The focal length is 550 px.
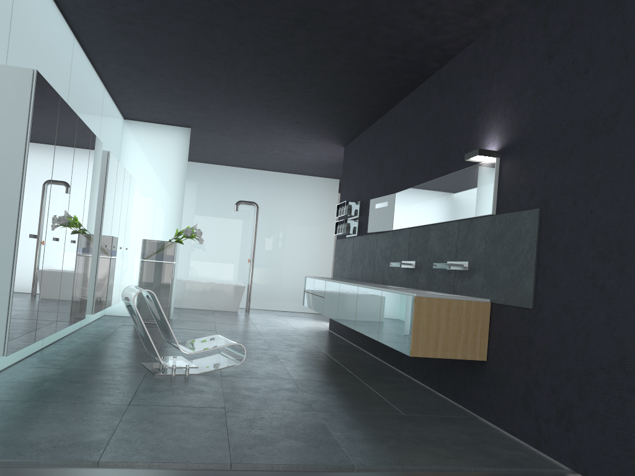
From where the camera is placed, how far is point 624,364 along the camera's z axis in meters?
3.38

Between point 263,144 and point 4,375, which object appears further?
point 263,144

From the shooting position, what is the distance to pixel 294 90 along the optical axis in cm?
802

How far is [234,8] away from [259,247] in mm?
9601

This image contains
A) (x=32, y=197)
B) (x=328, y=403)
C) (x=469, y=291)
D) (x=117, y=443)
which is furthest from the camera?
(x=469, y=291)

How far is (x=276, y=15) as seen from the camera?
5.65 meters

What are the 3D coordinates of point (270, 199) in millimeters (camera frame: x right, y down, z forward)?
(-1273, -1363, 14946)

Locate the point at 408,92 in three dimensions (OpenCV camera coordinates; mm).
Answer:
(1263, -2198, 7646)

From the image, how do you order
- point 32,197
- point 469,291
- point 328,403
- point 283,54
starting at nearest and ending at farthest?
1. point 32,197
2. point 328,403
3. point 469,291
4. point 283,54

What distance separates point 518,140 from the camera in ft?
15.8

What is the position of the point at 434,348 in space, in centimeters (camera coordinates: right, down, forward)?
(104, 88, 488)

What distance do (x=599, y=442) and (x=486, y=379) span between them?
58.1 inches

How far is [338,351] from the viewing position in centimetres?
843

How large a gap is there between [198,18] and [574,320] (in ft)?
15.5

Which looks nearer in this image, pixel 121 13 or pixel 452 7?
pixel 452 7

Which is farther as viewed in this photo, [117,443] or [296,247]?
[296,247]

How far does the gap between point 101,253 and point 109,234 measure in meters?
0.55

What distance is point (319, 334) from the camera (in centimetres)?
1039

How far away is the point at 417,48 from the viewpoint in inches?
243

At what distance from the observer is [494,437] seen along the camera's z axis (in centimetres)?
443

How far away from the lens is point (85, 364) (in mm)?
5836

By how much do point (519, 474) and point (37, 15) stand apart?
18.9 feet

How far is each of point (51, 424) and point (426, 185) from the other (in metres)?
4.72
